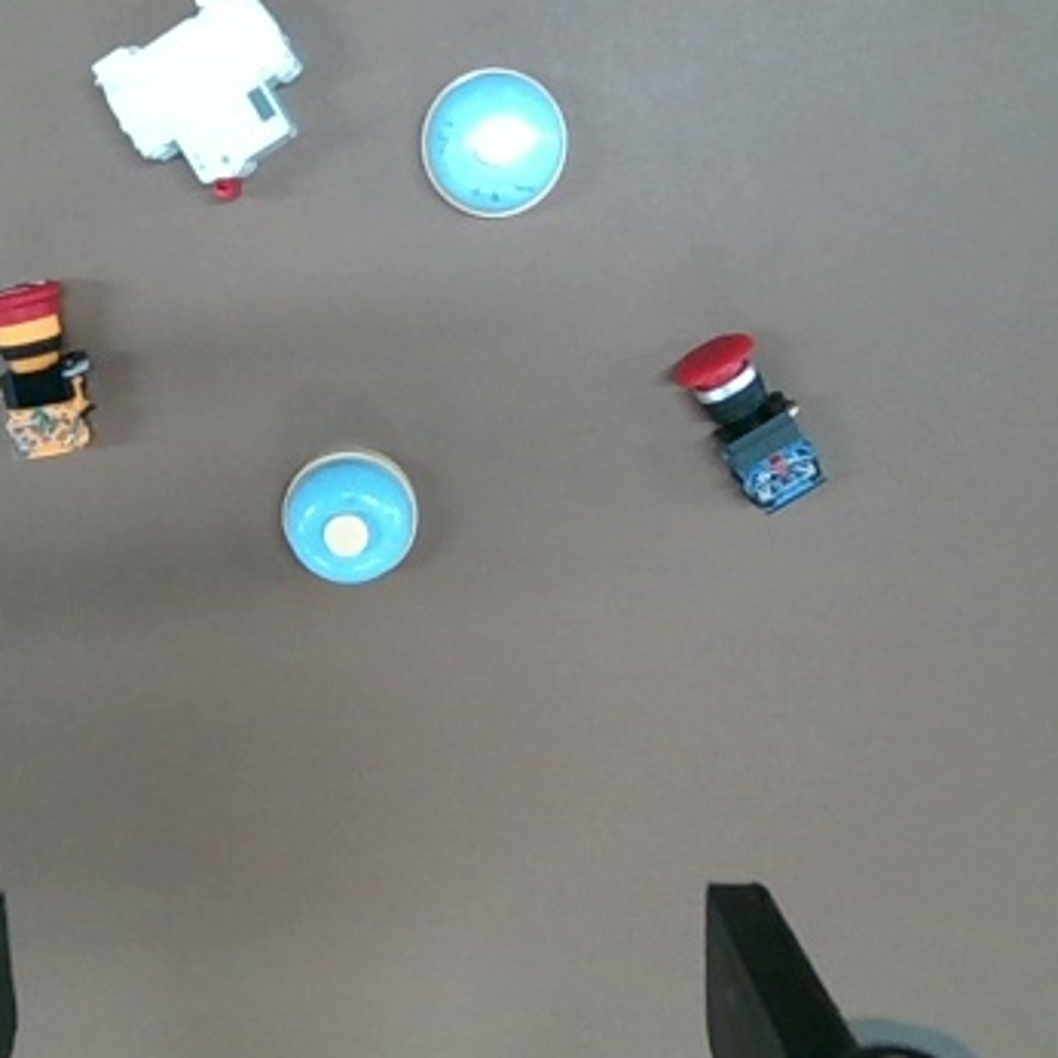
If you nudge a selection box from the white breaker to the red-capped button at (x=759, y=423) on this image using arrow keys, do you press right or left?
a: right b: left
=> a: right
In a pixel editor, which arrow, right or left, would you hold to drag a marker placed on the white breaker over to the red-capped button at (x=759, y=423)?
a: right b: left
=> a: right
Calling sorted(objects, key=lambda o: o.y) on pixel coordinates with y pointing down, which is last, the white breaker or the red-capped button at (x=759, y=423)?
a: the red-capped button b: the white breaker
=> a: the red-capped button
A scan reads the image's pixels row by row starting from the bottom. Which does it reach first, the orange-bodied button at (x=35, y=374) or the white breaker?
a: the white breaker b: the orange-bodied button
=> b: the orange-bodied button
